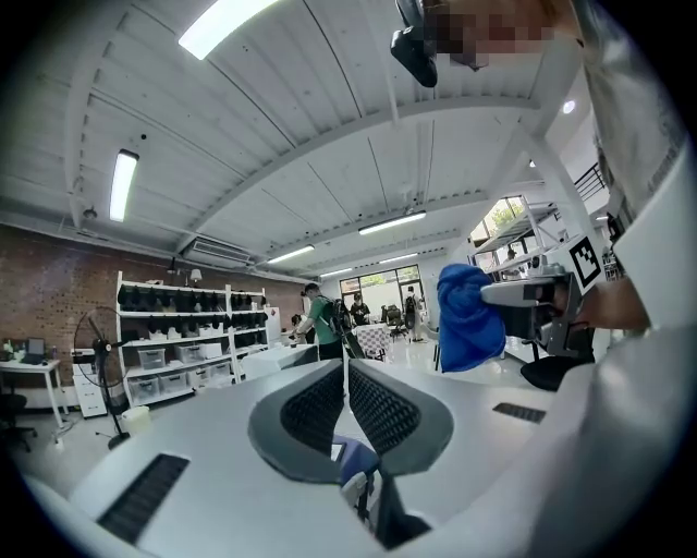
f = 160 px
- does the spot at 394,335 sit closer to the lens than the spot at 219,210 does
= No
- Which of these two is further from the camera: the spot at 350,281, the spot at 290,241?
= spot at 350,281
- Measure how far the spot at 380,296 and the spot at 290,241 are from each other. Report lengths in feet. A rough figure will do.
= 9
- What is the depth value of the spot at 432,350? Report lengths in feet. A rough figure will do.
= 10
- is the camera less than 7 ft away from the spot at 380,296
= No
